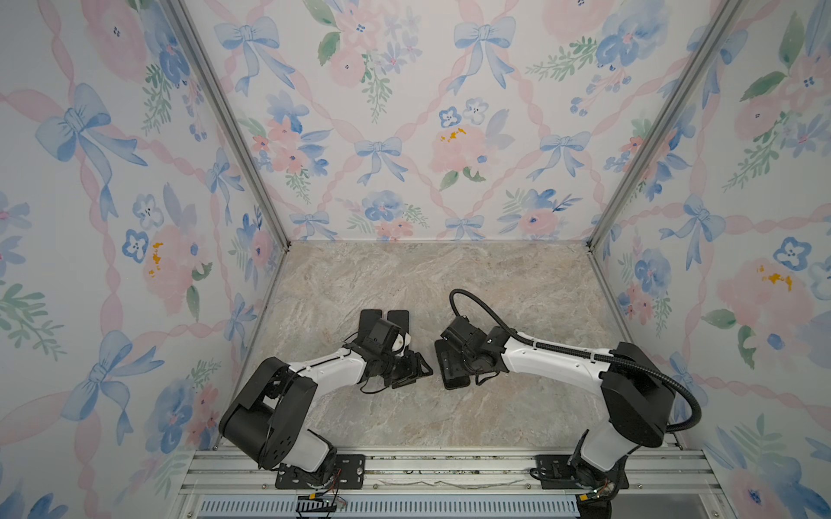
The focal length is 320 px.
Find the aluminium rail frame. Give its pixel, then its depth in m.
(396, 483), 0.745 m
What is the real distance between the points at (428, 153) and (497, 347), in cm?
65.6
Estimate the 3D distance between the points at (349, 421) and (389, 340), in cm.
26.6
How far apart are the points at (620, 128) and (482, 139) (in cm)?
39.4
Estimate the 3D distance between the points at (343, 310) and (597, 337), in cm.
79.6
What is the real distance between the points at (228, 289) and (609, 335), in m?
1.137
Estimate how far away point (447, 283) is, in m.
1.115
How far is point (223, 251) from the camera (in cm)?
90.6
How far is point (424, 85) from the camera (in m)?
0.853
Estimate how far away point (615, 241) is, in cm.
115.5
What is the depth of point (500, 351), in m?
0.600
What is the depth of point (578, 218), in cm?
118.7
